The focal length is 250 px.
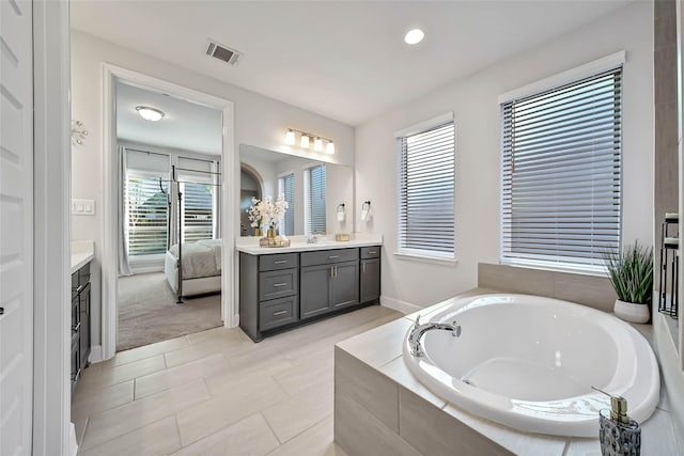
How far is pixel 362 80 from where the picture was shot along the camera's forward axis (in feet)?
8.26

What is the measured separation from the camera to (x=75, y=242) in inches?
75.5

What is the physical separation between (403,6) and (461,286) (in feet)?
7.60

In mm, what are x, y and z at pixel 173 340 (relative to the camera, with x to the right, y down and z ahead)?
(-1536, 1024, 2326)

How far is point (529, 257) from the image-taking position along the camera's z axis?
6.98 feet

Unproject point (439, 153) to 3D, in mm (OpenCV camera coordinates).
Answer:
(1048, -802, 2732)

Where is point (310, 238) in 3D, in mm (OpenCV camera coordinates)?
(-402, 136, 3246)

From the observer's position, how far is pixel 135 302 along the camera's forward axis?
10.7 ft

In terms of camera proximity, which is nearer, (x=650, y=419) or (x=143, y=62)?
(x=650, y=419)

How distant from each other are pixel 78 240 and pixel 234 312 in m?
1.37

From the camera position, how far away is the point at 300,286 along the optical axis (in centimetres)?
255

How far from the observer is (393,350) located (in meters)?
1.21

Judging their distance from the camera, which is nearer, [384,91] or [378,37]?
[378,37]

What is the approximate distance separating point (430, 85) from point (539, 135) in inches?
44.5

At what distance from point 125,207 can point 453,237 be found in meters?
5.55

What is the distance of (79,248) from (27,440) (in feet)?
4.89

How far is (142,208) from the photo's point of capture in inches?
191

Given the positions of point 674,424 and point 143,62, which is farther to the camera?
point 143,62

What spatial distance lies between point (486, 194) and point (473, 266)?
0.67 m

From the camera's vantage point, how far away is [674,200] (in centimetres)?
116

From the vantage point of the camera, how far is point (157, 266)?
16.5 ft

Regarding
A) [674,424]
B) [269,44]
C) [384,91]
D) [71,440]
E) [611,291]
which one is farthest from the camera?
[384,91]

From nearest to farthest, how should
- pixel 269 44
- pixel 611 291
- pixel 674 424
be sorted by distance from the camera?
pixel 674 424 < pixel 611 291 < pixel 269 44
